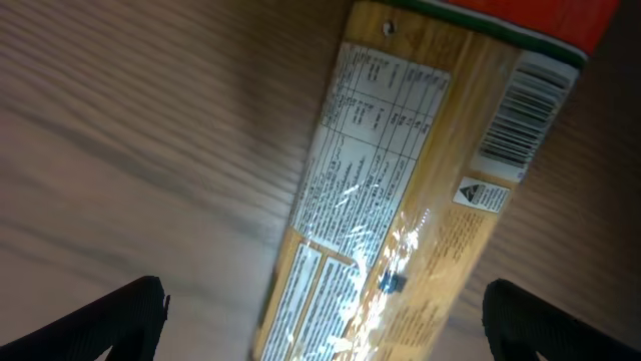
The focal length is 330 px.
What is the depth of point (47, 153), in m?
0.17
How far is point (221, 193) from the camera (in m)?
0.17
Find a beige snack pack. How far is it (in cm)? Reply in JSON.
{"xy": [446, 95], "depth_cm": 11.7}
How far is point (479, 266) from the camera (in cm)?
16.7
